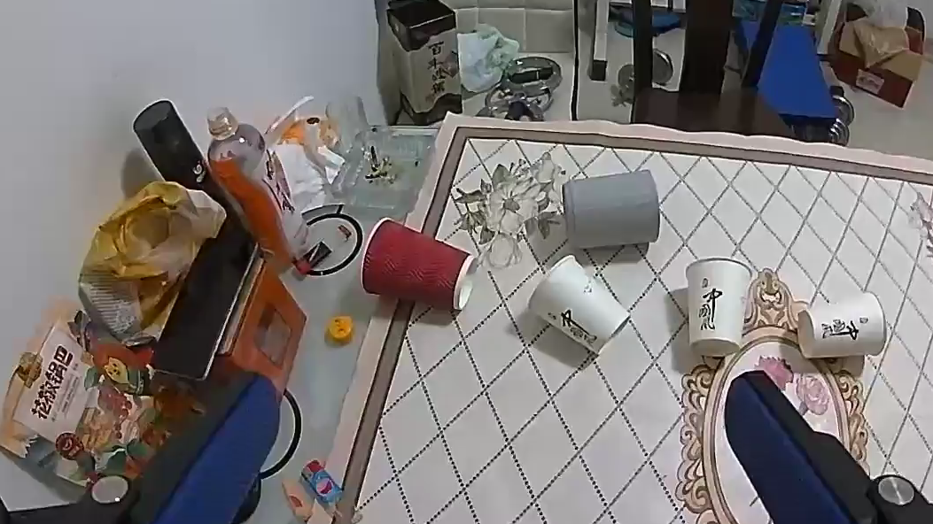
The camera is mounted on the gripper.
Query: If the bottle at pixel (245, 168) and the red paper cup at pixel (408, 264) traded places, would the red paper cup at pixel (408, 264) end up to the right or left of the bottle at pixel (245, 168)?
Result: Left.
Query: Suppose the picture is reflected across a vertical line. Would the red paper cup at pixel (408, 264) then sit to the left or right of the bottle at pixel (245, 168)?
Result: Left.
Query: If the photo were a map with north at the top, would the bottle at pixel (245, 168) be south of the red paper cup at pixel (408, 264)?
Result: No.
